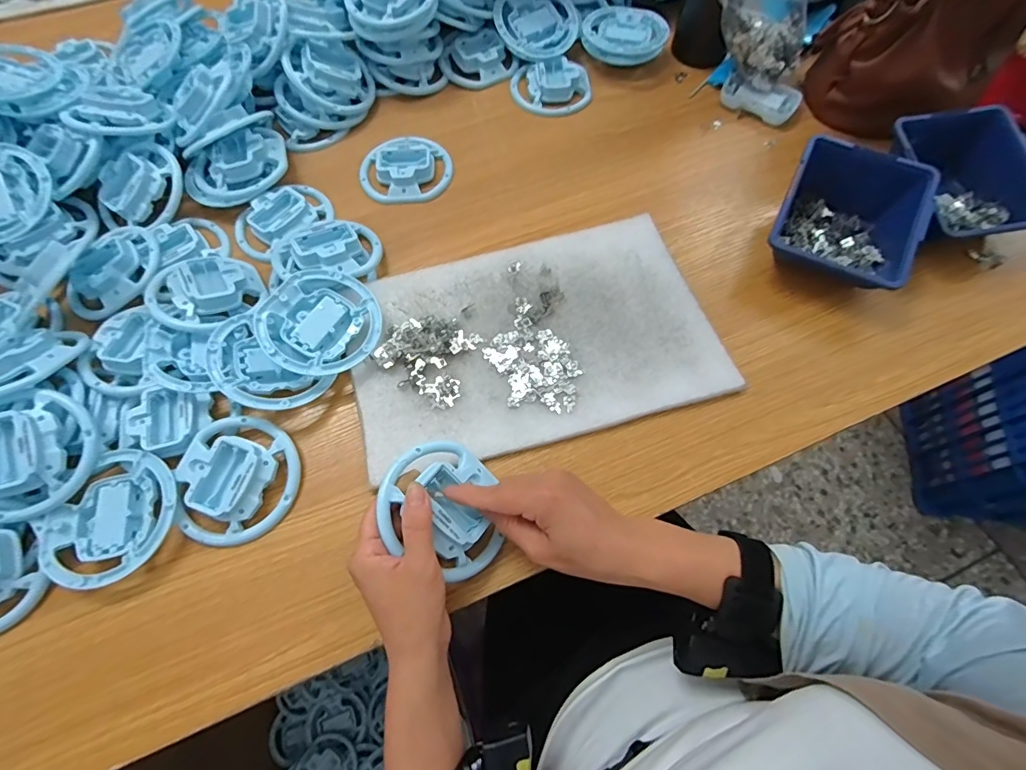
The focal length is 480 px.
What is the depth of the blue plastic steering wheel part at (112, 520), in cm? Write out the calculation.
Endpoints: (47, 578), (169, 468)
Actual span ≈ 13.2 cm
Span in pixels = √((169 − 47)² + (578 − 468)²) = 164 px
Depth = focal length × actual span ÷ span in pixels = 480 × 13.2 ÷ 164 = 38.6 cm
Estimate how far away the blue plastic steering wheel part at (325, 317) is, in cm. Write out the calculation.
Endpoints: (252, 322), (382, 322)
Actual span ≈ 11.8 cm
Span in pixels = 382 − 252 = 130 px
Depth = focal length × actual span ÷ span in pixels = 480 × 11.8 ÷ 130 = 43.6 cm
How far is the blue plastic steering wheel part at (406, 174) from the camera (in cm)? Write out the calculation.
Endpoints: (359, 170), (453, 170)
Actual span ≈ 10.7 cm
Span in pixels = 453 − 359 = 94 px
Depth = focal length × actual span ÷ span in pixels = 480 × 10.7 ÷ 94 = 54.6 cm
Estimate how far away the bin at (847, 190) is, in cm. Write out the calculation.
Endpoints: (788, 192), (925, 236)
Actual span ≈ 14.2 cm
Span in pixels = √((925 − 788)² + (236 − 192)²) = 144 px
Depth = focal length × actual span ÷ span in pixels = 480 × 14.2 ÷ 144 = 47.3 cm
